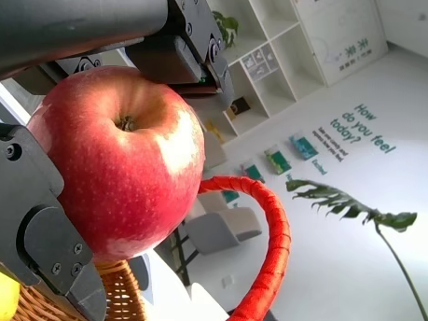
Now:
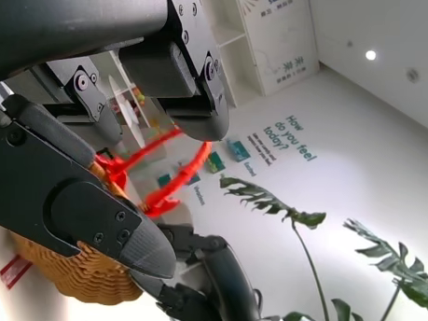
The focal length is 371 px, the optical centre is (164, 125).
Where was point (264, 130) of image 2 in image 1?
[330, 123]
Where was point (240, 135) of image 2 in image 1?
[304, 131]
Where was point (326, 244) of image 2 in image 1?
[420, 249]
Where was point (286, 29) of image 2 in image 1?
[345, 11]
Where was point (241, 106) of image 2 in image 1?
[301, 100]
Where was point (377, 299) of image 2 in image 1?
out of view
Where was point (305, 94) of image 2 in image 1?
[374, 79]
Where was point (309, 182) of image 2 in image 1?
[389, 176]
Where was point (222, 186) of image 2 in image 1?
[289, 189]
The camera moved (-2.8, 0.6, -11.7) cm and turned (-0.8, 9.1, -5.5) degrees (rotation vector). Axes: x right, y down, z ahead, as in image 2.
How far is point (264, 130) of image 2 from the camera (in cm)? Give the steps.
Match in image 1: (330, 123)
Lens distortion: small
With the camera's turn undone = (330, 123) rotated by (0.8, -9.1, 5.5) degrees = (263, 130)
Parallax in x = 263 - 264 = -1 px, too small to triangulate
Depth ≈ 373.4 cm
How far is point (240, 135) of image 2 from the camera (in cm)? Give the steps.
Match in image 1: (304, 131)
Lens distortion: small
With the camera's turn undone = (304, 131) rotated by (0.8, -9.1, 5.5) degrees = (239, 136)
Parallax in x = 239 - 240 = -1 px, too small to triangulate
Depth ≈ 382.0 cm
